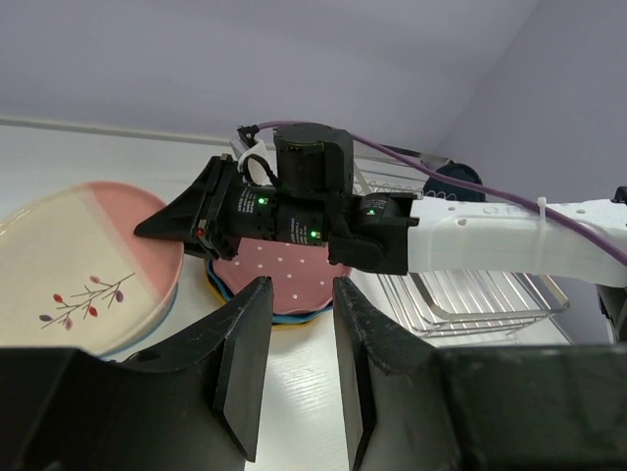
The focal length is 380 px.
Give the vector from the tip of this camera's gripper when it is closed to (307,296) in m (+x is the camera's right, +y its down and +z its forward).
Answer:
(-0.006, 0.056, 0.347)

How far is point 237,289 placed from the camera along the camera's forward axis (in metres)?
0.471

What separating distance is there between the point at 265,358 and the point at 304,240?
25.4 centimetres

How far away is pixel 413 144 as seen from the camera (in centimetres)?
102.7

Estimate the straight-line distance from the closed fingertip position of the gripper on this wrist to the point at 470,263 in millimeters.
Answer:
250

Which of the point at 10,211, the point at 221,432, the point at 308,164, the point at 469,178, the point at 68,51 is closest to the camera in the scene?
the point at 221,432

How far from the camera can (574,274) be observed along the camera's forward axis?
0.324 metres

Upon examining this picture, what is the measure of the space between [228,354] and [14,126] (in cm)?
69.0

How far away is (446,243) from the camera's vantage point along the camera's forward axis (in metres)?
0.346

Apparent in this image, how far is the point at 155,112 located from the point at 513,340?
76.7 cm

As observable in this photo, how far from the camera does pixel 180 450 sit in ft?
0.202

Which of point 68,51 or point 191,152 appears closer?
point 68,51

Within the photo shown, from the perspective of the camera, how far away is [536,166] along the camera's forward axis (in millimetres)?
842

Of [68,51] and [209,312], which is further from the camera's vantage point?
[68,51]

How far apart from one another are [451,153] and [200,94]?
66.7cm

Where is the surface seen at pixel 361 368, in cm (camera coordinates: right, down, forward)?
(0.8, 2.3, 6.9)

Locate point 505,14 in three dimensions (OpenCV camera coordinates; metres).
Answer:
(0.408, -0.489, 0.819)

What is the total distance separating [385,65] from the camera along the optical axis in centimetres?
80.4

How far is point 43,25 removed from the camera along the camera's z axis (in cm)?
53.4

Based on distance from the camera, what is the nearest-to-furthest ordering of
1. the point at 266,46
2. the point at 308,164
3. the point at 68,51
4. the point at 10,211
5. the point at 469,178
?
the point at 308,164
the point at 10,211
the point at 68,51
the point at 266,46
the point at 469,178

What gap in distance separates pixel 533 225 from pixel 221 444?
1.060 ft

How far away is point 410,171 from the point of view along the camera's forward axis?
3.289 feet

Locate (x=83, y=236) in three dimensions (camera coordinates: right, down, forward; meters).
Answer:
(-0.247, -0.004, 0.404)

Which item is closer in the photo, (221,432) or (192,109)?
(221,432)

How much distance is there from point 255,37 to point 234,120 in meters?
0.163

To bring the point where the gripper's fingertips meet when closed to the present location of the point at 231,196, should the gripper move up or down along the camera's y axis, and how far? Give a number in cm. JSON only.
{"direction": "up", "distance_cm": 6.2}

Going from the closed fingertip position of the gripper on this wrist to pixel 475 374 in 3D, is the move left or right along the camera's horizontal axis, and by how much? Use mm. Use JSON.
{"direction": "right", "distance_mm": 19}
